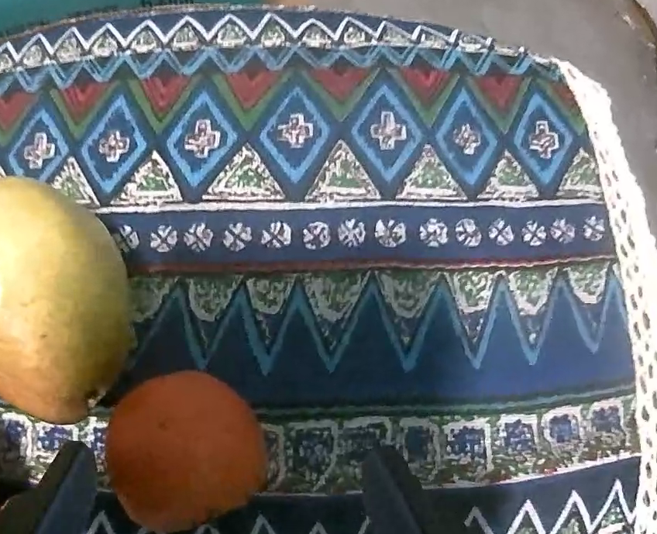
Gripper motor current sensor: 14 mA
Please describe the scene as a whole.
A round orange fruit and a larger yellow-green fruit rest on a blue cloth decorated with bands of diamonds, triangles and zigzags. The cloth has a white trim along its right edge, beyond which a grey surface is visible. Two dark gripper fingers extend into view at the bottom, on either side of the orange fruit's right-hand edge.
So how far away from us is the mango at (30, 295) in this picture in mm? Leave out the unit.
102
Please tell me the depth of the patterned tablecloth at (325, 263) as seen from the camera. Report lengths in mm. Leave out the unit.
172
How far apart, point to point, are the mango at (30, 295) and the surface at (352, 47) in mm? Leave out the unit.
160
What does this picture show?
The picture shows two fruits, one orange and one yellow-green, on a blue geometric-patterned cloth with dark gripper fingers in the foreground.
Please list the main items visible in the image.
Round orange fruit, yellow-green fruit, patterned cloth, gripper fingers
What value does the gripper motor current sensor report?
14 mA
